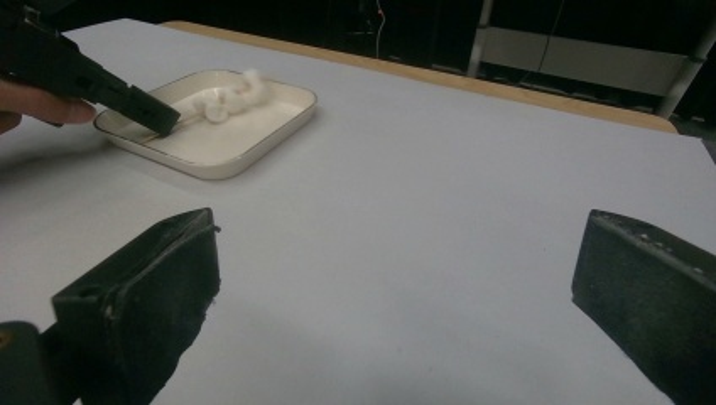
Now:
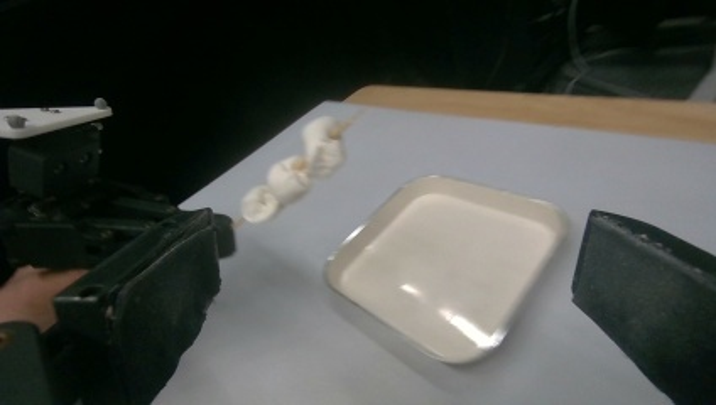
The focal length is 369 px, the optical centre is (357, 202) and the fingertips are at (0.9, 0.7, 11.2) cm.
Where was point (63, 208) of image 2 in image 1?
out of view
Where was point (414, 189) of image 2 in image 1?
[204, 79]
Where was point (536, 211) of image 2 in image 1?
[295, 97]
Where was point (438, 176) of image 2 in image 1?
[226, 70]
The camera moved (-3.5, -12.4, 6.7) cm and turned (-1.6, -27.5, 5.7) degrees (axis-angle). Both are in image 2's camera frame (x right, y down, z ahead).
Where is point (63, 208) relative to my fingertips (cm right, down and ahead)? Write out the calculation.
Same point in image 1: out of view, so can't triangulate
Depth ≈ 21.1 cm
Right of the camera ≈ -17.0 cm
Down from the camera ≈ 0.4 cm
From the fingertips = (right, down, depth) − fingertips = (-17.0, 0.4, 21.1) − (0.9, 0.7, 11.2) = (-17.9, -0.3, 9.9) cm
Between the fingers? no
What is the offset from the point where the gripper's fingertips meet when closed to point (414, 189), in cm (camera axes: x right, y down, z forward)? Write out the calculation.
Same point in image 1: (204, 79)
Lens distortion: small
Without the rotation = (204, 79) rotated by (1.6, 27.5, -5.7) degrees = (377, 84)
Shift in y = 84 − 189 = -105 px
Pixels from centre = 84 − 202 = -118 px
Depth = (focal length × move down − pixels from centre × move ahead) ÷ shift = (369 × (-12.4) − (-118) × 6.7) ÷ (-105) = (-4575.6 − (-790.6)) ÷ (-105) = -3785 ÷ (-105) = 36.0 cm
Right of the camera = (x − centre x) × depth ÷ focal length = (414 − 357) × 36.0 ÷ 369 = 5.6 cm
Down from the camera = (y − centre y) × depth ÷ focal length = (189 − 202) × 36.0 ÷ 369 = -1.3 cm
From the fingertips = (right, down, depth) − fingertips = (5.6, -1.3, 36.0) − (0.9, 0.7, 11.2) = (4.7, -2.0, 24.8) cm
Between the fingers? no
